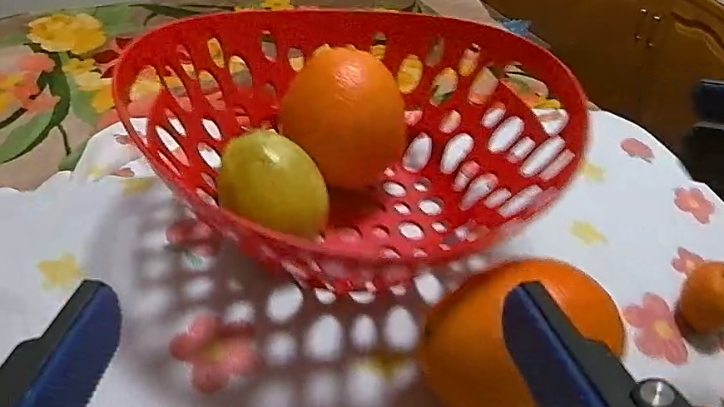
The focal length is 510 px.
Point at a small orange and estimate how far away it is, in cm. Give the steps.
Pixel: (344, 112)
Endpoints: (303, 65), (392, 163)
Size in pixels = √((392 - 303)² + (163 - 65)²) = 132 px
Actual size ≈ 8.1 cm
Distance from the camera = focal length · actual size / size in pixels = 510 · 8.1 / 132 = 31.3 cm
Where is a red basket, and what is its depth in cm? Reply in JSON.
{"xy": [483, 165], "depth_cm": 30.6}
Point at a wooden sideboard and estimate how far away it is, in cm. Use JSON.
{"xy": [640, 29], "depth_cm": 135.1}
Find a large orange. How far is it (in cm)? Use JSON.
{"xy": [464, 360], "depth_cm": 17.6}
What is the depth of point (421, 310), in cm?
26.5
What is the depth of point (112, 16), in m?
1.231
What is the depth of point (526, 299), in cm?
10.4
